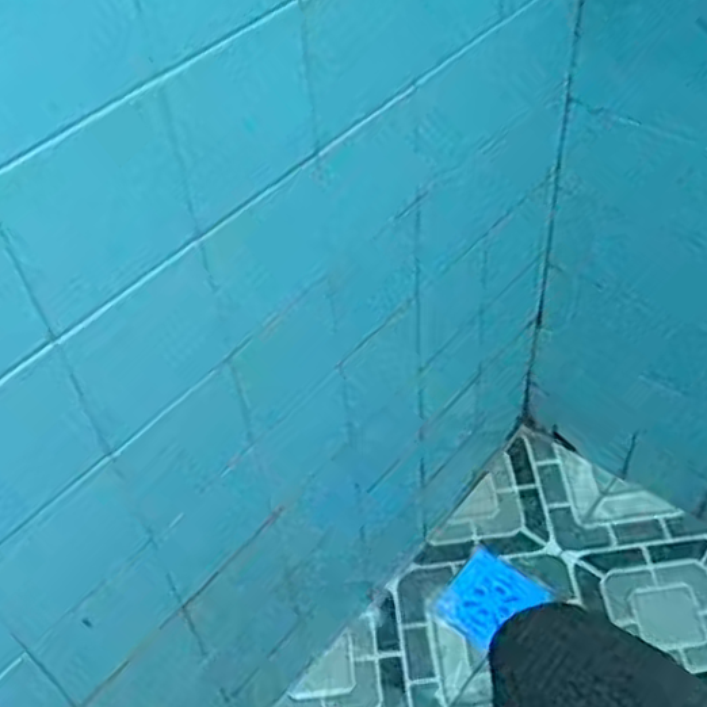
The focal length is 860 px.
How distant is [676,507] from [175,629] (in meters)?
0.64

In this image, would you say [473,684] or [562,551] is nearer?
[473,684]

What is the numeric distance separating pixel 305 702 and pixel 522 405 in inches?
17.94

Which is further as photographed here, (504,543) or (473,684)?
(504,543)

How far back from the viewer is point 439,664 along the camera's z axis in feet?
3.27

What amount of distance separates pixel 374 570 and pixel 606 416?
13.89 inches

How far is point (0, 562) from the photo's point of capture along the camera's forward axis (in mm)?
949

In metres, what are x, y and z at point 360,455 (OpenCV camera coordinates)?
(0.010, 0.129, 1.083)

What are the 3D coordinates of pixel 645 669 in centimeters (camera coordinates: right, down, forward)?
(26.5, 28.6, 76.7)

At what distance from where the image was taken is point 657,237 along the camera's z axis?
88.9cm

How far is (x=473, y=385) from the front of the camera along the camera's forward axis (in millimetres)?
1092

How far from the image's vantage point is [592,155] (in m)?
0.85

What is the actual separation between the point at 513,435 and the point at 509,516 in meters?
0.11

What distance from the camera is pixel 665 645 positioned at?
98.2 cm

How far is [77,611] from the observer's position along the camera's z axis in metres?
0.96

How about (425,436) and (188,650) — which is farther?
(425,436)

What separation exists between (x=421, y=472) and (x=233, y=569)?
10.43 inches

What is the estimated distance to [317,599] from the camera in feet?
3.37

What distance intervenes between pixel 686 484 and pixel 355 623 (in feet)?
1.46

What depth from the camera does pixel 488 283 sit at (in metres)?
1.02

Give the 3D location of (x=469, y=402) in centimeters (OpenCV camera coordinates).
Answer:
(15.0, 6.4, 110.0)
